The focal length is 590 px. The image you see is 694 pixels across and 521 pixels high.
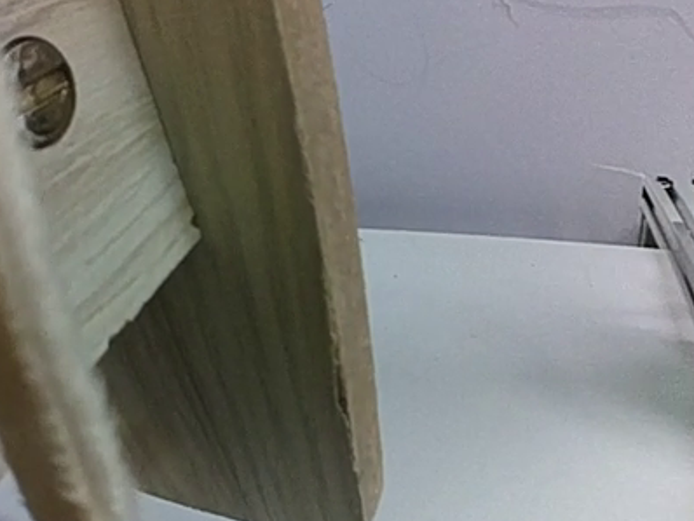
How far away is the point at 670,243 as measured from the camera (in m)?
0.345

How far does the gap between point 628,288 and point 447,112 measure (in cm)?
16.4

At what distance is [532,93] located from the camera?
36.8 cm

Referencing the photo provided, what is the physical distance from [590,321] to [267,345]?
0.239 metres

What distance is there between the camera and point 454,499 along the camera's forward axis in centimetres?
19.7

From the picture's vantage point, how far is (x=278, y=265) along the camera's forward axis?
84 mm

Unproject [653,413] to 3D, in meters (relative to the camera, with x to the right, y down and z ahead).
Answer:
(0.131, 0.062, 0.224)

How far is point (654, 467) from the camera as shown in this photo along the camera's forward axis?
198 millimetres

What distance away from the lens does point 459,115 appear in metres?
0.386

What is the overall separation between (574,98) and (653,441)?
233mm

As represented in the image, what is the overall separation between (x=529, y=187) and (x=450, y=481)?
0.246 meters

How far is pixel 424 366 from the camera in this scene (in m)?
0.267

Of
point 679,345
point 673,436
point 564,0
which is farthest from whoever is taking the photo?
point 564,0

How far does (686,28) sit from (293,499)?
1.220 feet

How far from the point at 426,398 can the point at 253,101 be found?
7.71 inches

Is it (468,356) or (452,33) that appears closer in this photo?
(468,356)

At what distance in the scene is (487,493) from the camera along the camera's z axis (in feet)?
0.648

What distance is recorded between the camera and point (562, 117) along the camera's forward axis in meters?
0.370

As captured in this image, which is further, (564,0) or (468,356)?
(564,0)

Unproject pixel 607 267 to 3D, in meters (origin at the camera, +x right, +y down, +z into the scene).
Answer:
(0.156, 0.003, 0.333)

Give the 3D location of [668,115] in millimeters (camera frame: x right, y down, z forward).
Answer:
(217, -95, 352)

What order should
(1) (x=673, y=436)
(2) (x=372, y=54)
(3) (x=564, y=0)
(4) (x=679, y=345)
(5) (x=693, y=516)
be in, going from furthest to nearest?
1. (2) (x=372, y=54)
2. (3) (x=564, y=0)
3. (4) (x=679, y=345)
4. (1) (x=673, y=436)
5. (5) (x=693, y=516)

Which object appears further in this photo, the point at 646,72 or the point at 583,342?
the point at 646,72
